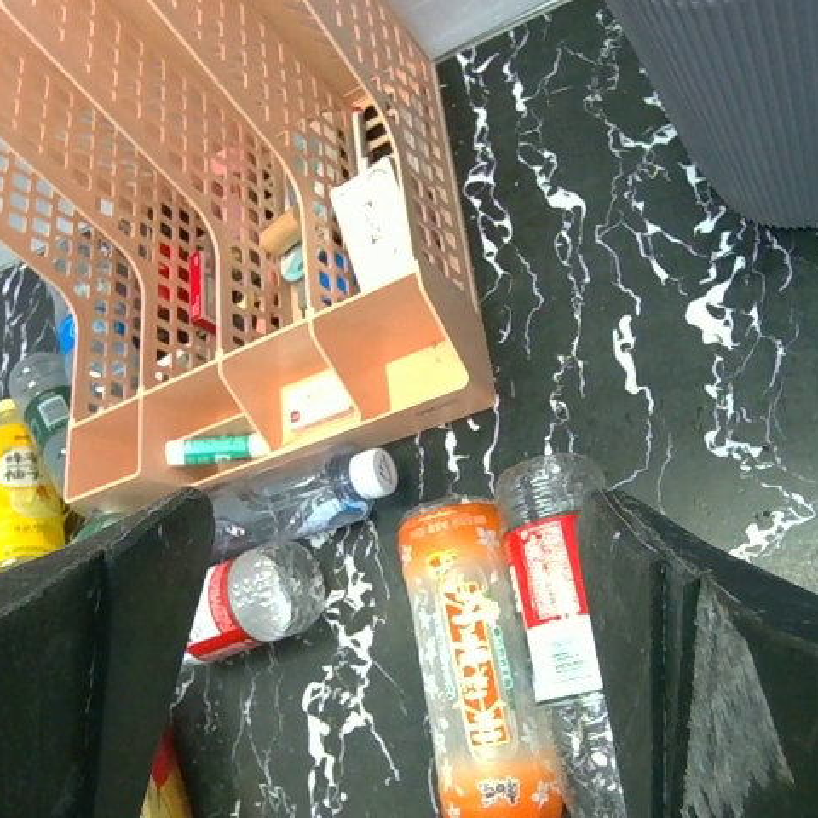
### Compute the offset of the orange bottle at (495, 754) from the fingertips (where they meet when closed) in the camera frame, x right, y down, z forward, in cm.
(3.9, 15.2, 22.0)

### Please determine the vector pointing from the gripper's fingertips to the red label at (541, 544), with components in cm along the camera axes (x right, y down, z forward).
(6.4, 4.9, 23.4)

